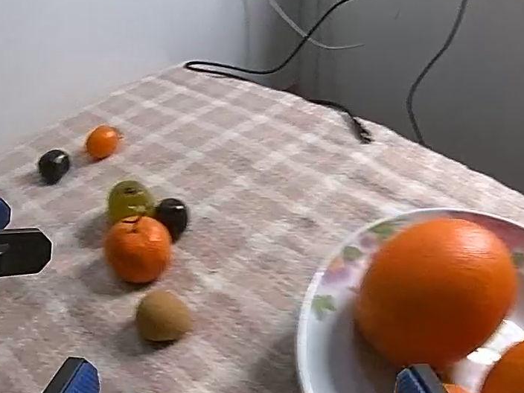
### If this photo were printed and then turned round through a half circle, which side would the kiwi be on, right or left?
right

### If the kiwi were shoved to the left across the picture, would it head toward the edge or the middle?
the edge

### Is `depth(the kiwi) - depth(the tiny mandarin near (101,141))` positive or negative?
negative

